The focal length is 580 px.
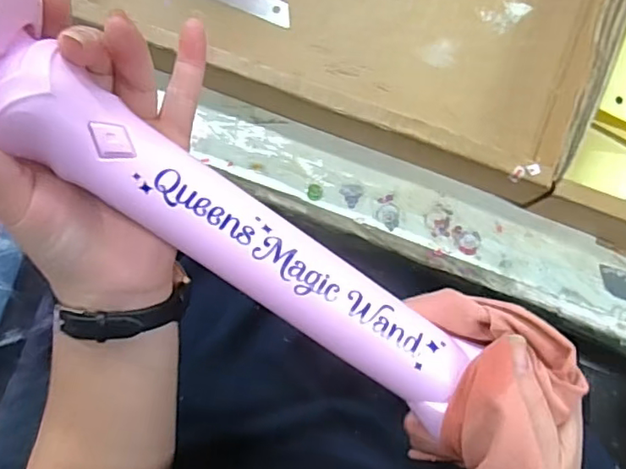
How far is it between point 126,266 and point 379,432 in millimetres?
218

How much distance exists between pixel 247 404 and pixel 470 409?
20.7 cm

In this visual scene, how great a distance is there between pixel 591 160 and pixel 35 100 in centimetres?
31.3

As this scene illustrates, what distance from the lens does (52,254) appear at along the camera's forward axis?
0.245m

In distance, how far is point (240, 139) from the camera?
0.379 m

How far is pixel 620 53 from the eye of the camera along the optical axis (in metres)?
0.340

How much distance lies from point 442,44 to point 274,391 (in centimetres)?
26.5

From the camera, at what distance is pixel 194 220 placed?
0.768ft

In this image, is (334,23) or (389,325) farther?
(334,23)

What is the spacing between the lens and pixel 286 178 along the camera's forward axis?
37.9 centimetres

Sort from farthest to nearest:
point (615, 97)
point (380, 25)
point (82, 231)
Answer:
point (380, 25), point (615, 97), point (82, 231)

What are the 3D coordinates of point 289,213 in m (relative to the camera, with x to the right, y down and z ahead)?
(-0.015, -0.014, 0.379)

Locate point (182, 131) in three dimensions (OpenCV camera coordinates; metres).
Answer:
(-0.063, -0.049, 0.276)

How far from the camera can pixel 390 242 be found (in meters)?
0.369

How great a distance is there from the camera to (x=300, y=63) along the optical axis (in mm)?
377

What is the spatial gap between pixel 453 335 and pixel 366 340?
4.7 cm

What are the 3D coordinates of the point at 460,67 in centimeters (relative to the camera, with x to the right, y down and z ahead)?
(9.5, -10.8, 37.3)

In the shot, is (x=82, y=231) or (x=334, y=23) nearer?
(x=82, y=231)

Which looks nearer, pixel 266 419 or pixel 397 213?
pixel 397 213

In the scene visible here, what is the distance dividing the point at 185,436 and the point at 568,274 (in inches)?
11.01

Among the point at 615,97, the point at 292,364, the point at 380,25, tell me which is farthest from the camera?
the point at 292,364

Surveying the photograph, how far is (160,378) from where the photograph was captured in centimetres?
30.3

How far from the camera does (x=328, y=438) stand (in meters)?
0.401
